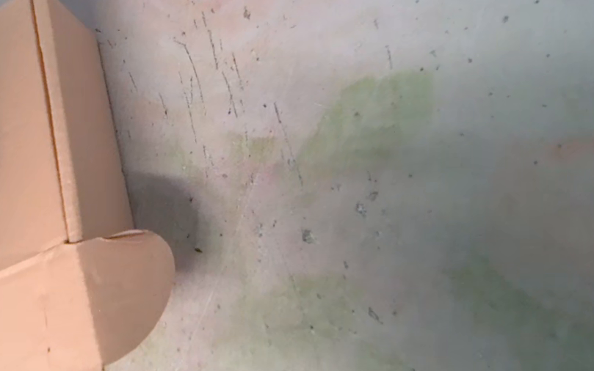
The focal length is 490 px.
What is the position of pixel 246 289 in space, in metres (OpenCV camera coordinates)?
(-0.020, 0.035, 0.184)

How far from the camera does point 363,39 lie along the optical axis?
192 millimetres

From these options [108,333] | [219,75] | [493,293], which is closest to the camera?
[108,333]

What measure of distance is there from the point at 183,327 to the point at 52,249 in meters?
0.058

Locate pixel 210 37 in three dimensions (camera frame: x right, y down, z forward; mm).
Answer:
(-37, -58, 205)

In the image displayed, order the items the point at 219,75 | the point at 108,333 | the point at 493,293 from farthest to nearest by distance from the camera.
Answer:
the point at 219,75 > the point at 493,293 > the point at 108,333

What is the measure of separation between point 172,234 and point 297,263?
0.050 meters

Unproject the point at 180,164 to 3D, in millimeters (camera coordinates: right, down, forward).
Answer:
(-48, -8, 198)

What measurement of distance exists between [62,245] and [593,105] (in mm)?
170

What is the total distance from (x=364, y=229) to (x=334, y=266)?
1.6cm

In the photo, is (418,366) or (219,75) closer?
(418,366)

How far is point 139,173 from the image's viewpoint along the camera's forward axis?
20.0cm

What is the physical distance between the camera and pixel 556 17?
0.181 m

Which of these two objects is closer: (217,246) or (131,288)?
(131,288)

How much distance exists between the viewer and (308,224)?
0.604 feet

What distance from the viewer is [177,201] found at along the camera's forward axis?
195mm

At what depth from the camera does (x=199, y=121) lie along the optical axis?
0.653ft

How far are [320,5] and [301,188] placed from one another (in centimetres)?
6.7

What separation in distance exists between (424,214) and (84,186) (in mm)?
115

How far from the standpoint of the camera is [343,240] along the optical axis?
181 millimetres

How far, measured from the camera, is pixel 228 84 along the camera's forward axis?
0.654ft

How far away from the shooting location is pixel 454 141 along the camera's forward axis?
18.0cm

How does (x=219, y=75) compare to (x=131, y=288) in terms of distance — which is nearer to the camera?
(x=131, y=288)
